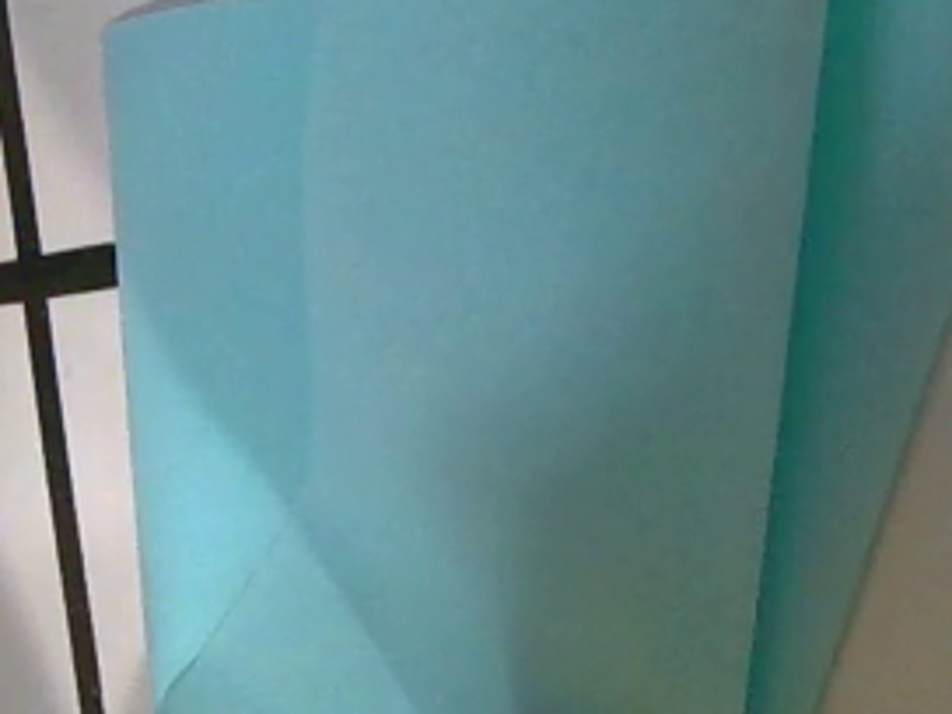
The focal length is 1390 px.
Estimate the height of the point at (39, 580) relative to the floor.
0.0 cm.
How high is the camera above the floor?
7.3 cm.
